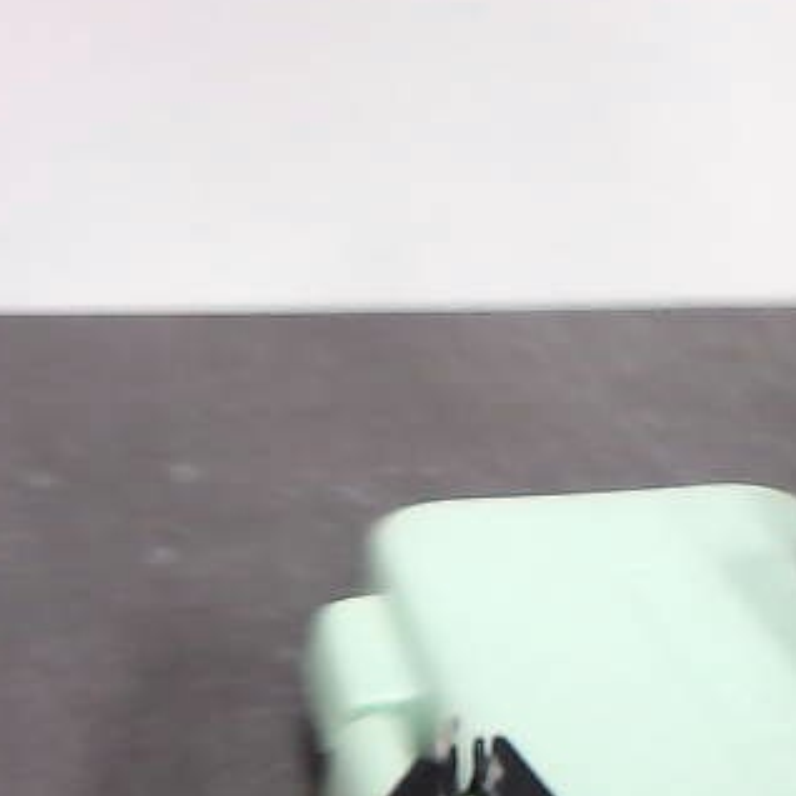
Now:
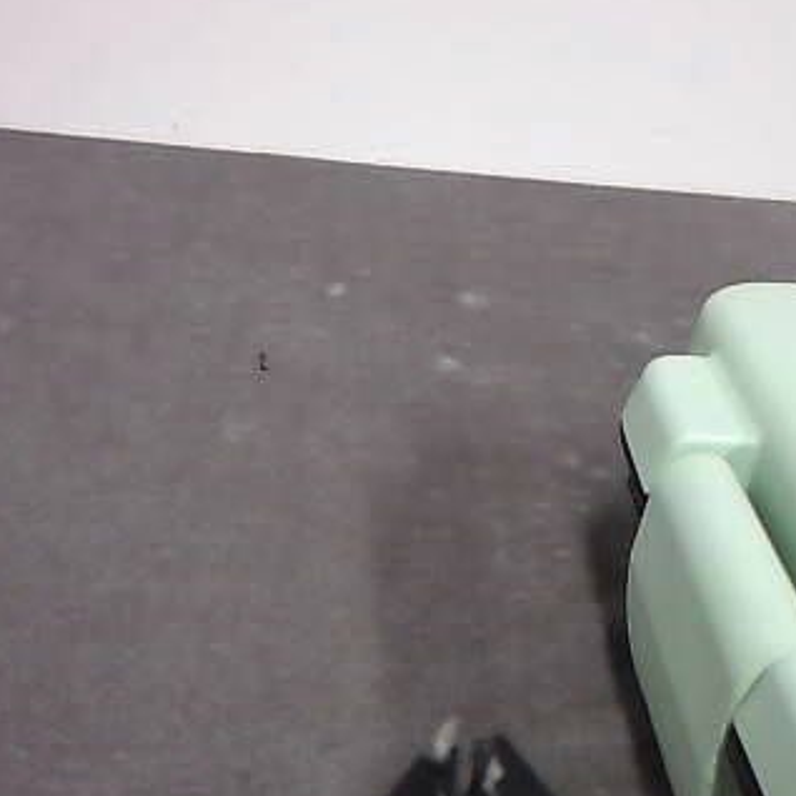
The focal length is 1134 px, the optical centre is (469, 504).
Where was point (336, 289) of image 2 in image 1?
[42, 480]
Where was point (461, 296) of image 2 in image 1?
[172, 470]
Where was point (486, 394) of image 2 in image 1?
[202, 587]
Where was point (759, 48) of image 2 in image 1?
[442, 177]
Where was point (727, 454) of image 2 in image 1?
[393, 712]
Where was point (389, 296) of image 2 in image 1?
[100, 481]
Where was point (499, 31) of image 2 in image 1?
[189, 180]
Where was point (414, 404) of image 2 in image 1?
[129, 611]
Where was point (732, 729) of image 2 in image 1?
out of view
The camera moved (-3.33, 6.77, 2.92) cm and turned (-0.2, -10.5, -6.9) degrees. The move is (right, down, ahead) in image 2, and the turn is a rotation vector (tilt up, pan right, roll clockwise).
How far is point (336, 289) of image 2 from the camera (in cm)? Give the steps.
Match in image 1: (42, 480)
Lens distortion: small
With the camera's turn undone = (42, 480) rotated by (0.2, 10.5, 6.9) degrees = (272, 441)
Shift in y = 441 − 289 = 152 px
Pixels from centre = 441 − 504 = -63 px
Depth = (focal length × move down − pixels from centre × move ahead) / shift = (1134 × 6.77 − (-63) × 2.92) / 152 = (7677.18 − (-183.96)) / 152 = 7861.14 / 152 = 51.7 cm
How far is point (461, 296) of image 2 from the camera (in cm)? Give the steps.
Match in image 1: (172, 470)
Lens distortion: small
With the camera's turn undone = (172, 470) rotated by (0.2, 10.5, 6.9) degrees = (392, 445)
Shift in y = 445 − 296 = 149 px
Pixels from centre = 445 − 504 = -59 px
Depth = (focal length × move down − pixels from centre × move ahead) / shift = (1134 × 6.77 − (-59) × 2.92) / 149 = (7677.18 − (-172.28)) / 149 = 7849.46 / 149 = 52.7 cm
